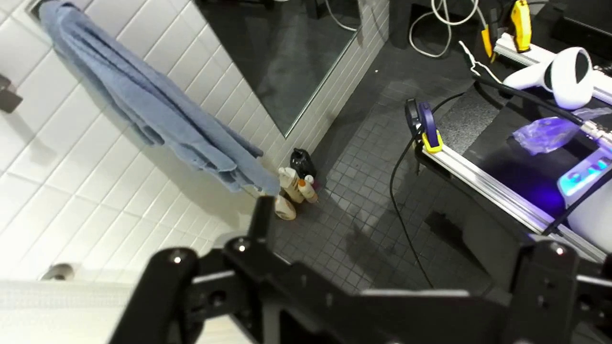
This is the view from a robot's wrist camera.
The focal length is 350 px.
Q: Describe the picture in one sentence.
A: A tilted view of a tiled bathroom shows a blue towel hanging on the wall, a few bottles on the dark tiled floor, and a metal-framed rig with clamps, cables and electronics on the right.
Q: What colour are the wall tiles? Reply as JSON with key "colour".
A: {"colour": "white"}
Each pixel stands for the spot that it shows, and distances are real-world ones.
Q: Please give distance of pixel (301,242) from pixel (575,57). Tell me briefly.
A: Approximately 136.2 centimeters.
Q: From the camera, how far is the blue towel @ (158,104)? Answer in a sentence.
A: It's 71.8 centimeters away.
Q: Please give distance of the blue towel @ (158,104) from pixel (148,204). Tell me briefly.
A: About 42.7 centimeters, straight-line.
